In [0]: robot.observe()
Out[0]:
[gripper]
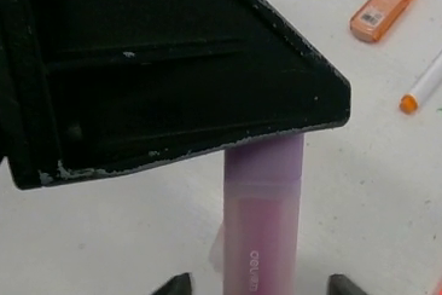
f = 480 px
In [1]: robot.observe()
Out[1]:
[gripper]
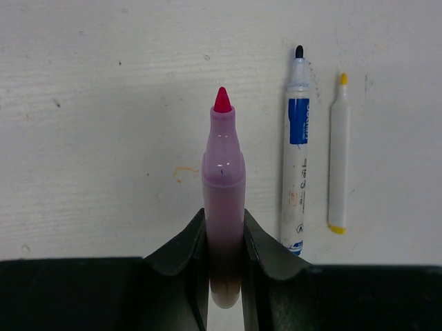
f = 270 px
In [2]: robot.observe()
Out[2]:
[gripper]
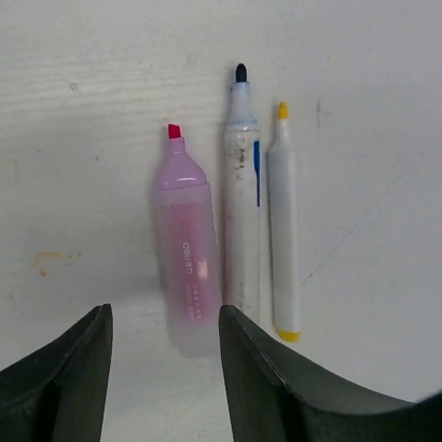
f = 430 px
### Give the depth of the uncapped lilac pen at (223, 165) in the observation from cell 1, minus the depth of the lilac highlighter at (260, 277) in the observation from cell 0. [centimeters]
-6.4 cm

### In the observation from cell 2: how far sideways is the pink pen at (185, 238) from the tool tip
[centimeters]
0.9 cm to the right

